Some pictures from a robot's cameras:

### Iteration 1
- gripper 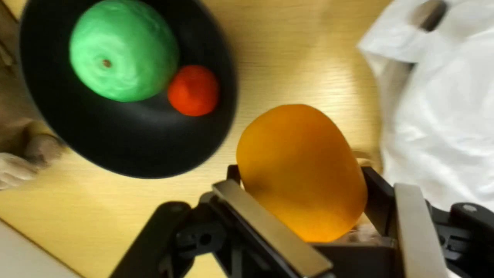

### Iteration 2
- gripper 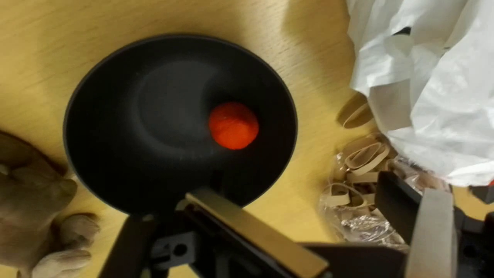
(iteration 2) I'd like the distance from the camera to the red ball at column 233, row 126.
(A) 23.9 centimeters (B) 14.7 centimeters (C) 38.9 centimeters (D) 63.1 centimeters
A
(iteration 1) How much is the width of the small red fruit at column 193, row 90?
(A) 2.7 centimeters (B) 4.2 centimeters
B
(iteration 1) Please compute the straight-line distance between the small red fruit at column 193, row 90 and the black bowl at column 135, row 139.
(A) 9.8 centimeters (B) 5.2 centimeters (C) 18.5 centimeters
A
